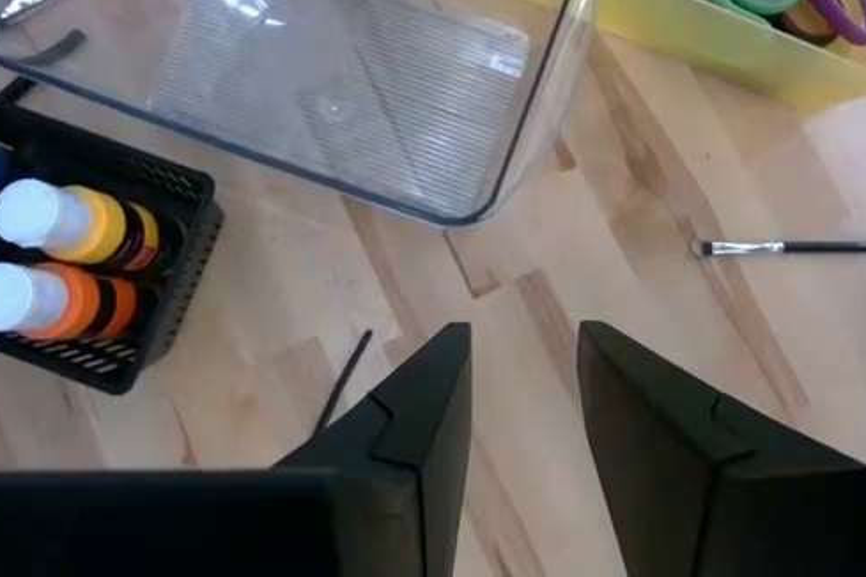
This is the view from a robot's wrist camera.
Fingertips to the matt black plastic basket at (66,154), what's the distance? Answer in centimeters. Right now, the matt black plastic basket at (66,154) is 31.9 cm from the gripper tips.
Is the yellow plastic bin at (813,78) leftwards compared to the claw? No
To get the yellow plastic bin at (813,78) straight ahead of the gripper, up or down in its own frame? In the gripper frame, the vertical direction toward the yellow plastic bin at (813,78) is up.
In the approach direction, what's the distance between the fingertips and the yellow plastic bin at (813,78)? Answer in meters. Only counting the approach direction, the yellow plastic bin at (813,78) is forward of the fingertip plane by 0.219 m.
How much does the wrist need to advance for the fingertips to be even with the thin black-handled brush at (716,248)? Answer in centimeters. The approach depth from the fingertips to the thin black-handled brush at (716,248) is about 21.4 cm.
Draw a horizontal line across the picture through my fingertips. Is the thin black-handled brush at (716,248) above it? Yes.
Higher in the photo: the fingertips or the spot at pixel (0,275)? The spot at pixel (0,275) is higher in the photo.
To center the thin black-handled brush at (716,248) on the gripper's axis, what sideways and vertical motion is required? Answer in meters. Aligning the claw with the thin black-handled brush at (716,248) in the gripper's frame takes 0.122 m to the right and 0.056 m down.
